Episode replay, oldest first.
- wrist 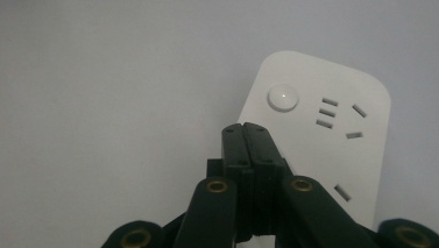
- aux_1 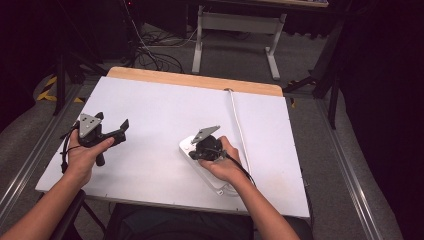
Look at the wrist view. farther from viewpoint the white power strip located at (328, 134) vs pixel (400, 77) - Pixel (400, 77).
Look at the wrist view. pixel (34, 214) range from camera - 5.2 inches.
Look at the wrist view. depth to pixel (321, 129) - 4.9 inches.
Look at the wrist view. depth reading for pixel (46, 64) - 6.9 inches.
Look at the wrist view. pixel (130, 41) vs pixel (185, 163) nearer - Pixel (185, 163).
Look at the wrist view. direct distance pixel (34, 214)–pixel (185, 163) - 3.4 inches.
